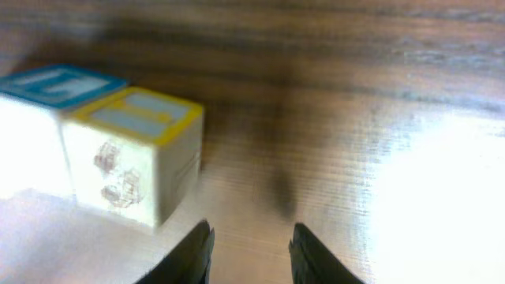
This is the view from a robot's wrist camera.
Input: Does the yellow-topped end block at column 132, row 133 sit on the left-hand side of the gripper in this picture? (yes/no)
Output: yes
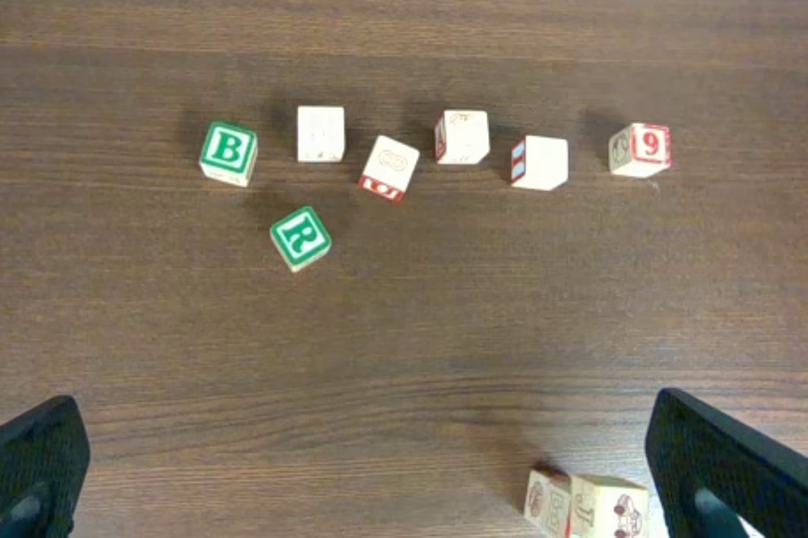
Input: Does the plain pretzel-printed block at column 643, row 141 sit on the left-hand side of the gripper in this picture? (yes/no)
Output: no
